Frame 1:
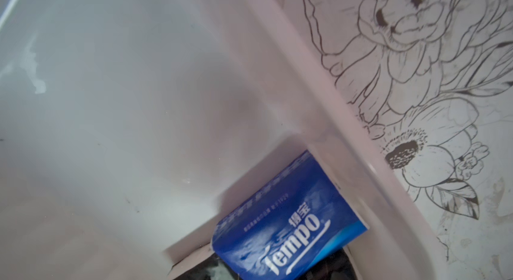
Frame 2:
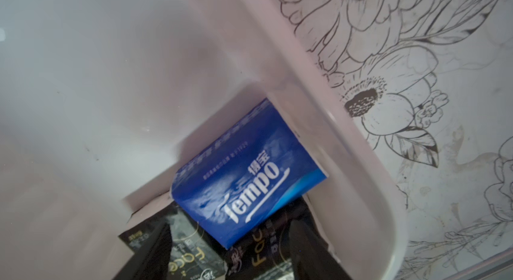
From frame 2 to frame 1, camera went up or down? up
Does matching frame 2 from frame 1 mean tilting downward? yes
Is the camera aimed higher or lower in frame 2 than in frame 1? lower
